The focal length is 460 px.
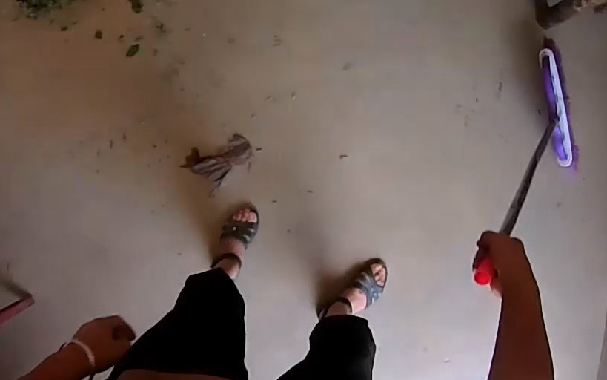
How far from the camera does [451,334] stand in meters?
1.275

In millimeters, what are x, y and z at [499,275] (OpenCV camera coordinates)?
(269, 116, 566)

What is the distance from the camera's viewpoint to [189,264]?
51.70 inches

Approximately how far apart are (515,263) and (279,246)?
31.28 inches

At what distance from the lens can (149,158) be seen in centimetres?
131.4

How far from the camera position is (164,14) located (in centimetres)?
128.2

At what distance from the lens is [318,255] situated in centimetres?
126.7

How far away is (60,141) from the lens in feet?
4.364

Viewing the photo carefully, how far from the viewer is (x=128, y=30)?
129.0 cm

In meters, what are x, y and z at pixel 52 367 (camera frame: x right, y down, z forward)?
(-0.276, 0.218, 0.444)

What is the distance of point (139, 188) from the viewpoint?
131.3 centimetres

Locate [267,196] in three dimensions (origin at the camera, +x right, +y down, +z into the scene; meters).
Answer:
(-0.101, 0.019, 1.285)

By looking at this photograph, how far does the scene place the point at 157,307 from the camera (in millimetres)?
1309
